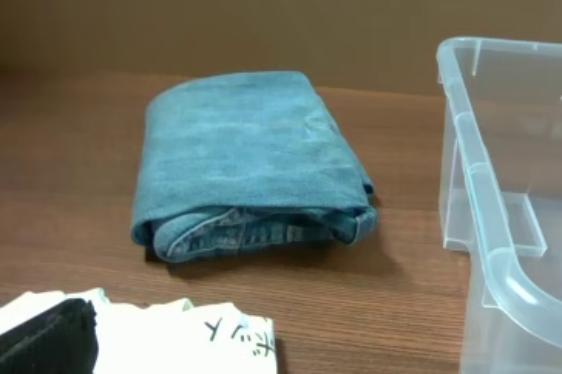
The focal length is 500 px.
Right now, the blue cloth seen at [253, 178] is twenty-seven centimetres from the gripper tips.
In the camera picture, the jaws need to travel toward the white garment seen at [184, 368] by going down.
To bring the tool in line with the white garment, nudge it left.
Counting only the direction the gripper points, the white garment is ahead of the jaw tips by ten centimetres.
